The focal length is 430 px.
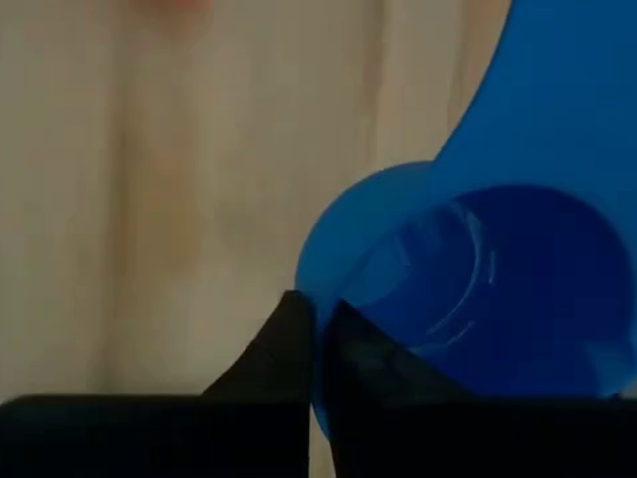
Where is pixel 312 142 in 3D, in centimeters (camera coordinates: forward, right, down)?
(24.7, -0.4, -5.5)

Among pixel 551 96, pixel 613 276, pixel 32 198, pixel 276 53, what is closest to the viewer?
pixel 551 96

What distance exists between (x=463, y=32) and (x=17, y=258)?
0.930 feet

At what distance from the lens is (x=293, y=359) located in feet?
0.229

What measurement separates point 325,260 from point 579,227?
0.061m

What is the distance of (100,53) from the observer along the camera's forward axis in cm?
20.8

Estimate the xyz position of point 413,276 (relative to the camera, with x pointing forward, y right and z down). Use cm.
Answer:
(13.3, 2.8, 1.1)

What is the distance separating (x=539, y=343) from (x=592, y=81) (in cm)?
6.8

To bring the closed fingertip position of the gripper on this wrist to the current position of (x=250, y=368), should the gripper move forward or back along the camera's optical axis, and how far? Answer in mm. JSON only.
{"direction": "back", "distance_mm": 44}

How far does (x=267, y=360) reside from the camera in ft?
0.225

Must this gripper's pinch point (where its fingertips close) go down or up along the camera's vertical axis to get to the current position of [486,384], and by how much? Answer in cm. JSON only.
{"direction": "down", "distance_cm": 2.0}

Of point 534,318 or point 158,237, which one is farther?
point 158,237

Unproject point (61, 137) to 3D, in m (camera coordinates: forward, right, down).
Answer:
(0.206, -0.130, -0.051)

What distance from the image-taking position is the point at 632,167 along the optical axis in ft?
0.309

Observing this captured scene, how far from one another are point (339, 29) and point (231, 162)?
9.7 centimetres

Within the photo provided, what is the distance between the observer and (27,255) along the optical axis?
0.675 ft

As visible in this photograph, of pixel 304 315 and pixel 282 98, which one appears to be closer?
pixel 304 315

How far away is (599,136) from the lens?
0.090 metres

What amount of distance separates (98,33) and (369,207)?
0.613ft

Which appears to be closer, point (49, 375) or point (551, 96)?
point (551, 96)

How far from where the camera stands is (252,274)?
24.3 cm

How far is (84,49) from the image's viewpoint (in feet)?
0.674

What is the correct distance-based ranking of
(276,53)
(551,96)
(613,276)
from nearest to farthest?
1. (551,96)
2. (613,276)
3. (276,53)

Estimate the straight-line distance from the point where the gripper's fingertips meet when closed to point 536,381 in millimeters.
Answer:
61

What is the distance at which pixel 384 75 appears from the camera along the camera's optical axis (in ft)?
0.840

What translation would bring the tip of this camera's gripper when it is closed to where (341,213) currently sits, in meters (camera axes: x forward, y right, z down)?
(0.006, 0.006, -0.027)

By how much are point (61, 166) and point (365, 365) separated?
0.203 m
